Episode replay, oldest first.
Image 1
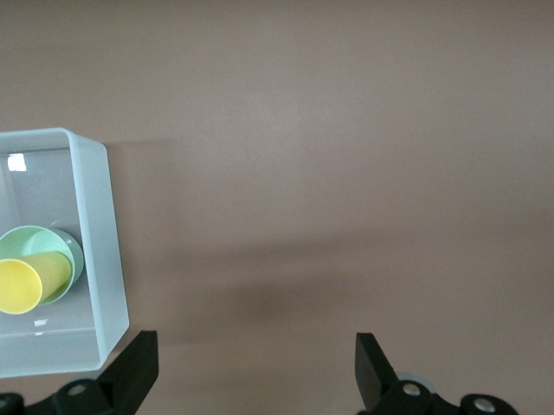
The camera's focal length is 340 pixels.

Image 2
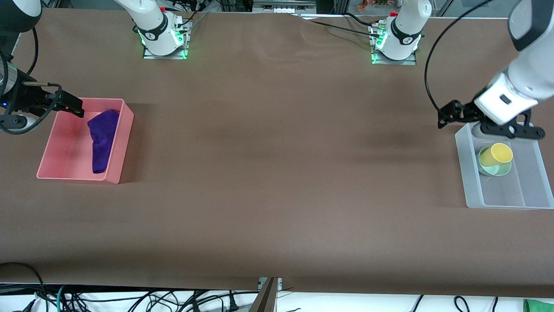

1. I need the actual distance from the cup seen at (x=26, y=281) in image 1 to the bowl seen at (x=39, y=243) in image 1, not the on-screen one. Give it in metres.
0.100
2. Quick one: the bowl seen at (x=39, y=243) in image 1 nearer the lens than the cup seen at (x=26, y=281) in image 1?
No
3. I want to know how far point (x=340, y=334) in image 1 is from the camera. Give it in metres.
0.552
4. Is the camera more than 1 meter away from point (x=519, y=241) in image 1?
No
